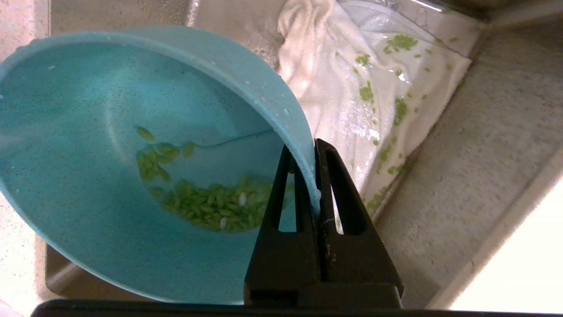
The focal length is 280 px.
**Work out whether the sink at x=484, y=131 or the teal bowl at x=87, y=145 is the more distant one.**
sink

